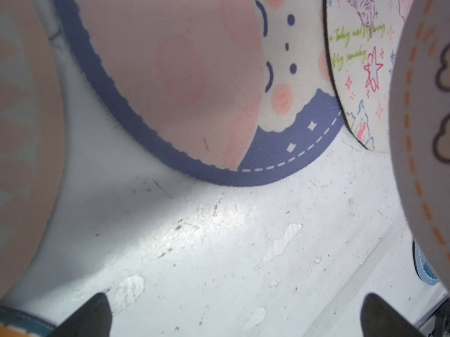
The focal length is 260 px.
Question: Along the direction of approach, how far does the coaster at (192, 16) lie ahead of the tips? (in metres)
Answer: About 0.06 metres.

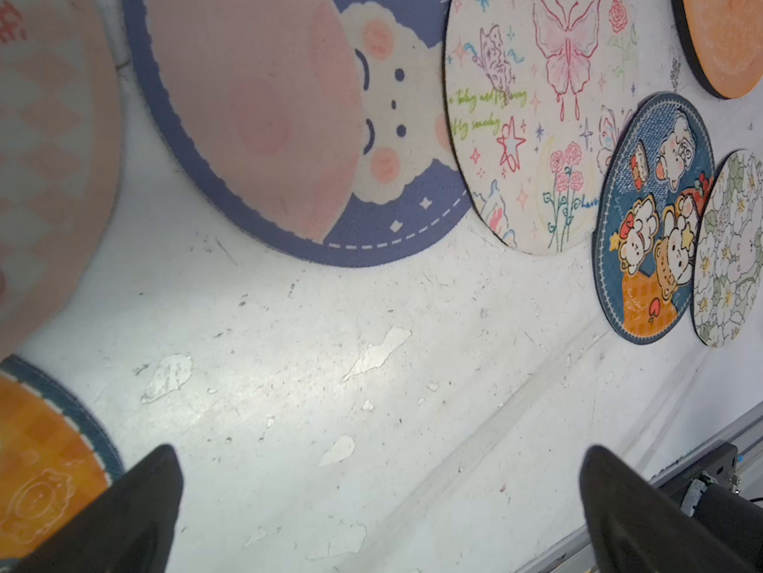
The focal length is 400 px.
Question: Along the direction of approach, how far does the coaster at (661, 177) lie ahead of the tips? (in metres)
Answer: About 0.23 metres.

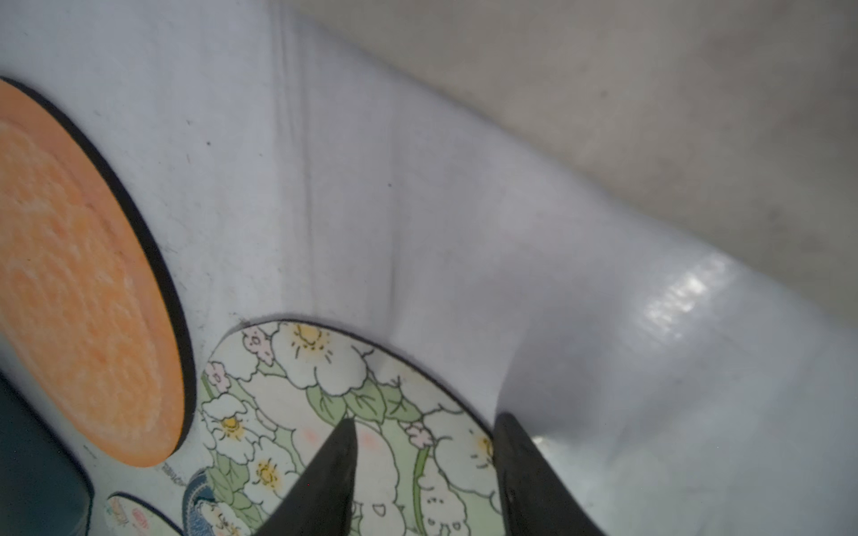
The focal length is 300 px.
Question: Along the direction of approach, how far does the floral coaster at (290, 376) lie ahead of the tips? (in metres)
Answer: About 0.03 metres.

